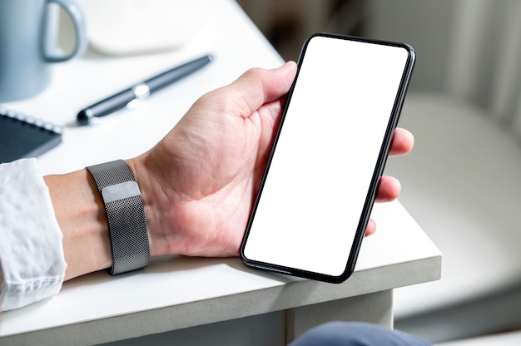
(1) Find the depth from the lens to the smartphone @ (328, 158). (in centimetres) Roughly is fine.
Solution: about 68 centimetres
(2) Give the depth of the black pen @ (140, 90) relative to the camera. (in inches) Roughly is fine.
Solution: about 33 inches
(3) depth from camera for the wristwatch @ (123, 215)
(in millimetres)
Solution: about 655 millimetres
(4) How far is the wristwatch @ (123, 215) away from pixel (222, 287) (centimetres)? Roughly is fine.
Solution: about 7 centimetres
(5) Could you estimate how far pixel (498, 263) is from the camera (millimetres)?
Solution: about 899 millimetres
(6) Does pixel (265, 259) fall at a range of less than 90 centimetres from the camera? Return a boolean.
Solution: true
